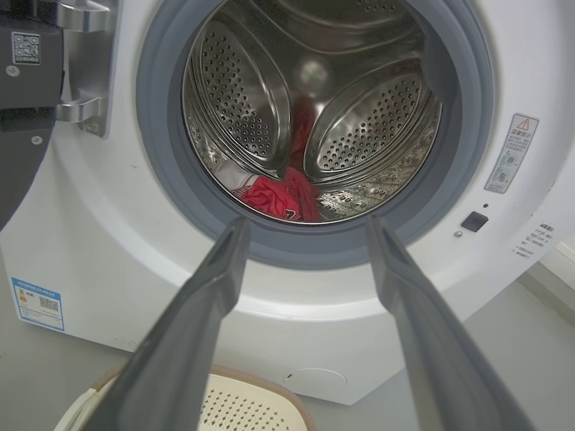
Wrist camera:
Query: Along the viewing direction, how far away is point (41,121) (inches)? No need to be exact. Leave out the unit.
Result: 10
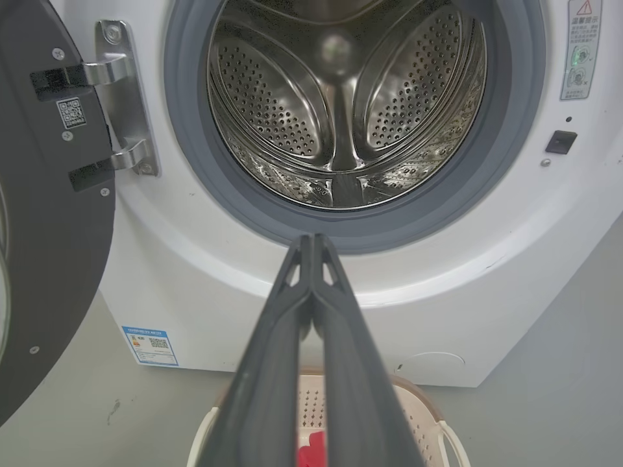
Query: Along the viewing direction, how far away is point (439,421) (inches)? No need to be exact. Leave out the unit.
Result: 16
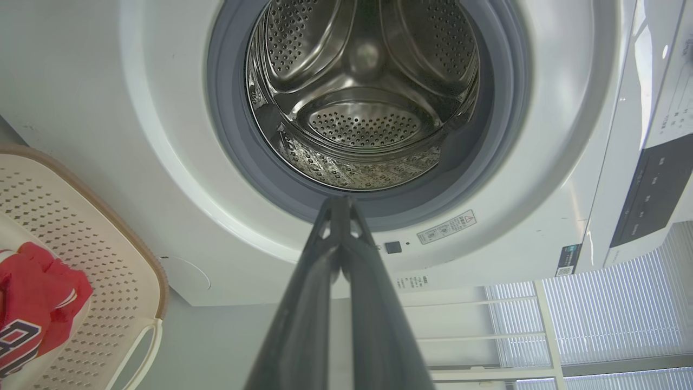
Query: Along the viewing direction, how far away is point (430,262) (inches)? No need to be exact. Leave out the unit.
Result: 16
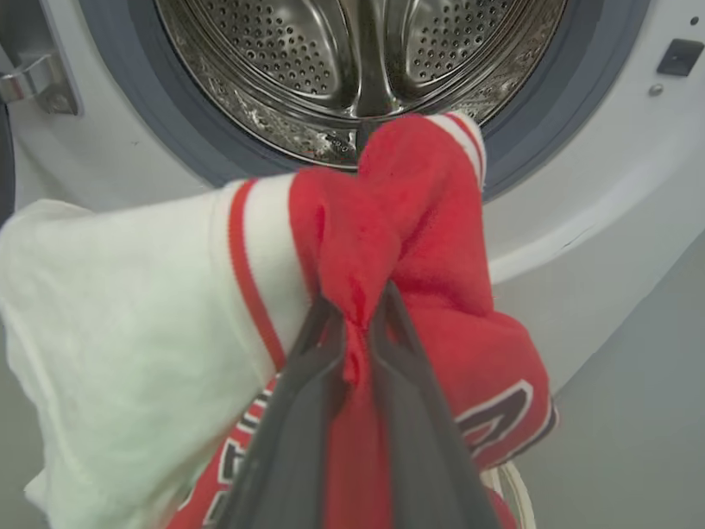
Query: Along the viewing direction, how far away is point (697,42) (inches)? No need to be exact. Leave out the unit.
Result: 10
